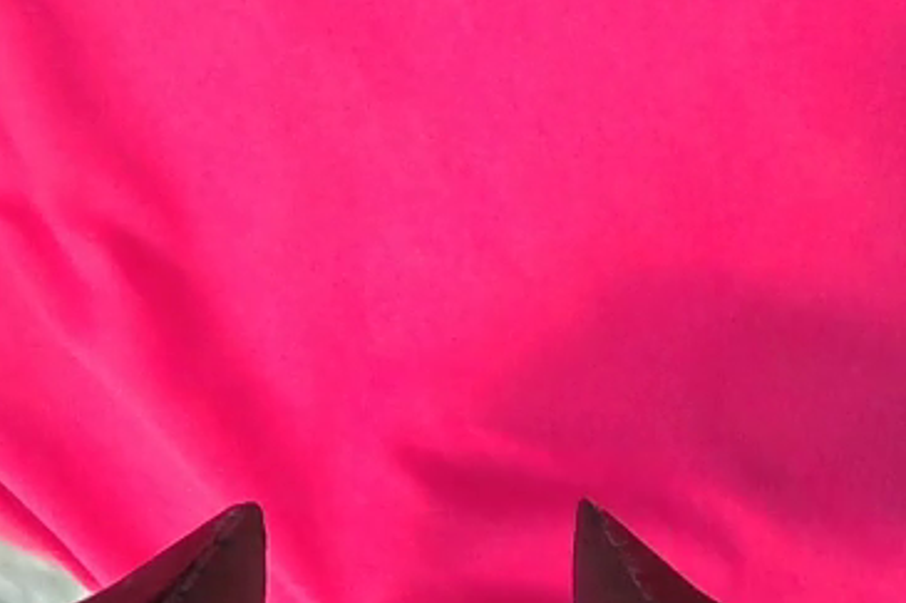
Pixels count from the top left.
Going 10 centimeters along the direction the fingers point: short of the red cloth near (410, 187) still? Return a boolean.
False
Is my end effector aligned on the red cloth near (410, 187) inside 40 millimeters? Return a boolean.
True
